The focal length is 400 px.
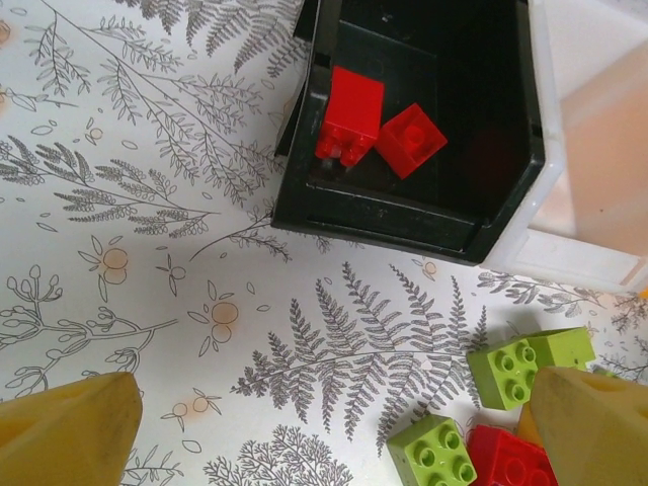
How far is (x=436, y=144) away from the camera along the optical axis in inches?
9.41

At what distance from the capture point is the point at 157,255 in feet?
0.64

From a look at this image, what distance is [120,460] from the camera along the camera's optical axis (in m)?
0.09

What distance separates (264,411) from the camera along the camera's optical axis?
0.19 m

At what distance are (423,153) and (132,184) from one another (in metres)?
0.17

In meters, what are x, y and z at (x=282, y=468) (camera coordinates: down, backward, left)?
(0.107, -0.186, 0.021)

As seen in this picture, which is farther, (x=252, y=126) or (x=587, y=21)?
(x=587, y=21)

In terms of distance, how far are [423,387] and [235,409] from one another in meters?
0.10

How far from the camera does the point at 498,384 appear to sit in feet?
0.70

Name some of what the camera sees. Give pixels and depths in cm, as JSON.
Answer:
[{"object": "black bin", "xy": [405, 217], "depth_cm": 19.9}]

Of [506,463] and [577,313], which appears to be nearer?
[506,463]

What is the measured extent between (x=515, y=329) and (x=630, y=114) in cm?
17.4

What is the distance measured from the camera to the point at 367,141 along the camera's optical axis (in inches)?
8.54

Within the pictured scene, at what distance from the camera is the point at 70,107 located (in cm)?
20.1

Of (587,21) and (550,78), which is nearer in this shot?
(550,78)

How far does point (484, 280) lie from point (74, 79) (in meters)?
0.26

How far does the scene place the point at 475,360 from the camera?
0.748 feet

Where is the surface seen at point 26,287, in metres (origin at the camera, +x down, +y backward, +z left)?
(0.019, -0.173, 0.133)
